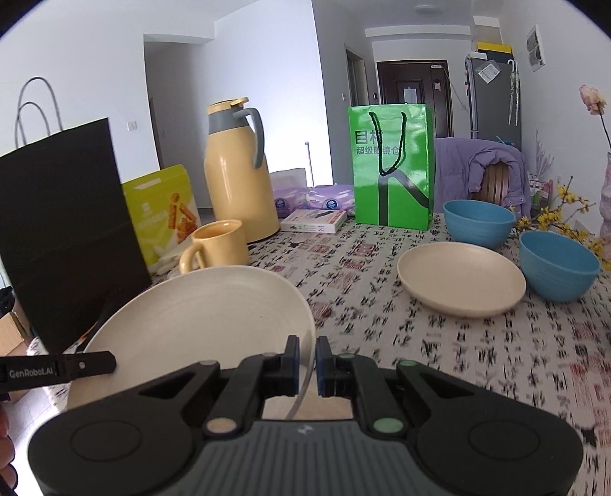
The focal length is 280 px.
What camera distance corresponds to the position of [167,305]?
21.1 cm

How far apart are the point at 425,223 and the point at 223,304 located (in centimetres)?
49.3

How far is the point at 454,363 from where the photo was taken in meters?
0.257

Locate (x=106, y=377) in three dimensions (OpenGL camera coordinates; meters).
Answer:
(-0.144, -0.073, -0.158)

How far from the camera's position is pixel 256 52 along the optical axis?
7.813ft

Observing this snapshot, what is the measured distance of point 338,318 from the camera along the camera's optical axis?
352 millimetres

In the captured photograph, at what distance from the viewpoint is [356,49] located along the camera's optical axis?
9.969ft

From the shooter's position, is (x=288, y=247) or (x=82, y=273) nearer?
(x=82, y=273)

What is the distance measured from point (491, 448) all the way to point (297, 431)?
43 mm

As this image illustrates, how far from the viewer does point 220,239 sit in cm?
45.3

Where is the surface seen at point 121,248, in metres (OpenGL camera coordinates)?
(-0.323, 0.049, -0.420)

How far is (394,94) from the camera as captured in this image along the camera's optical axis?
3873mm

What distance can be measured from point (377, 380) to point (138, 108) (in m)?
3.072

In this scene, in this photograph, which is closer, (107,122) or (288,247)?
(107,122)

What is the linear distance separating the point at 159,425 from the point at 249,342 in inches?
5.39

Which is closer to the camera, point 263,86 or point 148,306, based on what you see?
point 148,306

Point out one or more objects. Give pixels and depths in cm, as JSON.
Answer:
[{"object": "patterned tablecloth", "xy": [438, 343], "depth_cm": 28.7}, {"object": "cream plate", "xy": [199, 316], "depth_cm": 20.9}]

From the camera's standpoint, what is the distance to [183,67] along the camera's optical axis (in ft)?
9.254
